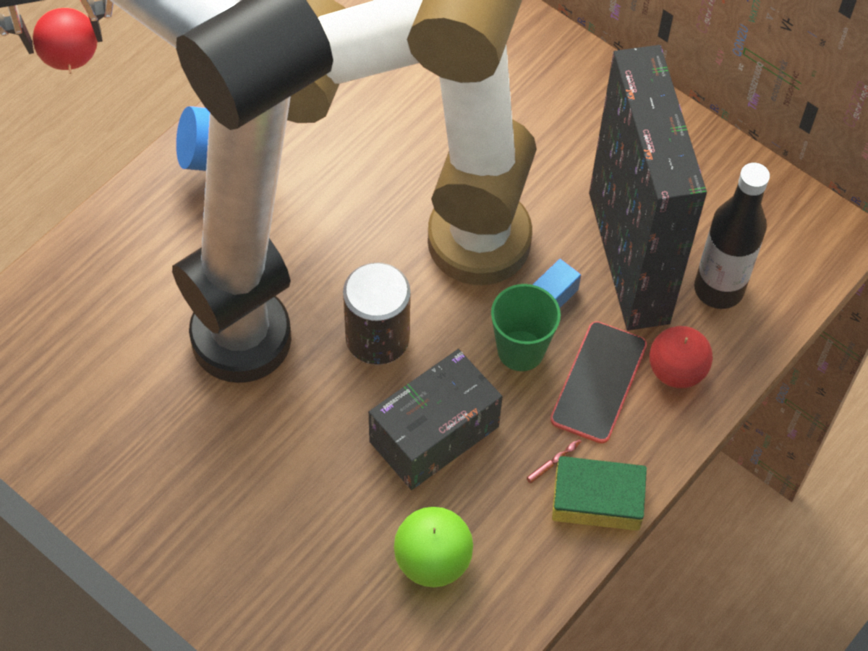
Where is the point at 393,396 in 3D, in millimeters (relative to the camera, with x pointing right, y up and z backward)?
(-44, -76, -1844)

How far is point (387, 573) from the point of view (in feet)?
5.984

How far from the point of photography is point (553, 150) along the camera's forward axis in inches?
82.80

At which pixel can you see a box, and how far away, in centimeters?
(645, 187), 178.5 centimeters

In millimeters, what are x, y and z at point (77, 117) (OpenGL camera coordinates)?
(-677, 394, -3235)

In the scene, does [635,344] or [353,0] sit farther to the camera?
[353,0]

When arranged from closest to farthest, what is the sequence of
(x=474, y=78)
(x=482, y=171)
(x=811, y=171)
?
(x=474, y=78) < (x=482, y=171) < (x=811, y=171)

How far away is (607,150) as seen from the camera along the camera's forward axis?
1.938m

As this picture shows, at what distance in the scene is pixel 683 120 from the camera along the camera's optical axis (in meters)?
1.791

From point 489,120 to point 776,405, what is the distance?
1.080 meters

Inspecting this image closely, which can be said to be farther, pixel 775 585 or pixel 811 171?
pixel 775 585

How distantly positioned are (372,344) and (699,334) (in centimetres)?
36.6

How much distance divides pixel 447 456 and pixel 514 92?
1.722 ft

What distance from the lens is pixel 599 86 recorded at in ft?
7.066

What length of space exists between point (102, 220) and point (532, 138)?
53.0 cm

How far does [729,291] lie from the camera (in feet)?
6.429

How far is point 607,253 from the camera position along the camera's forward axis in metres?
2.019

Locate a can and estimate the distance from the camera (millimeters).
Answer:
(377,313), 1856 millimeters

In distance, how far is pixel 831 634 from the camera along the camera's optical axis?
2.753 meters
